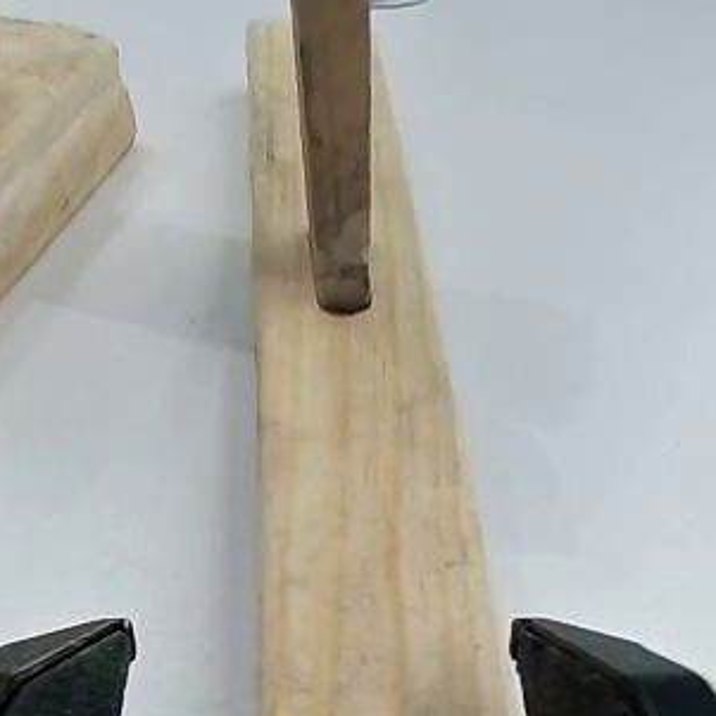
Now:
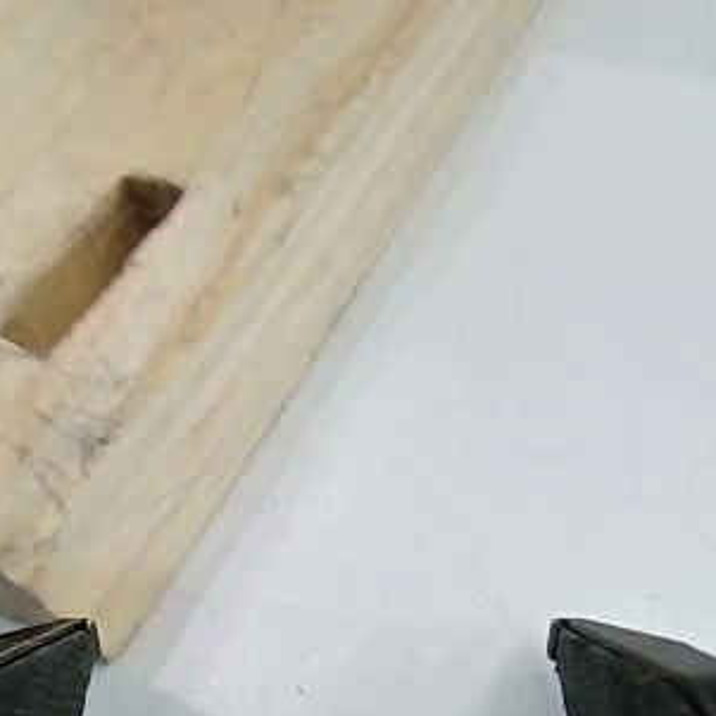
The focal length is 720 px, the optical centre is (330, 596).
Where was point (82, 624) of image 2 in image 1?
on the gripper
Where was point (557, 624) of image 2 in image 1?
on the gripper
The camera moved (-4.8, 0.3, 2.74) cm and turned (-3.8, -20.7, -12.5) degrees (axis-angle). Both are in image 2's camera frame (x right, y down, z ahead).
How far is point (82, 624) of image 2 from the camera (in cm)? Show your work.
Match in image 1: it moves with the camera, so can't triangulate
Depth ≈ 9.4 cm
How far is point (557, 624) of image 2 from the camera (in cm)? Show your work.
Match in image 1: it moves with the camera, so can't triangulate
Depth ≈ 9.6 cm
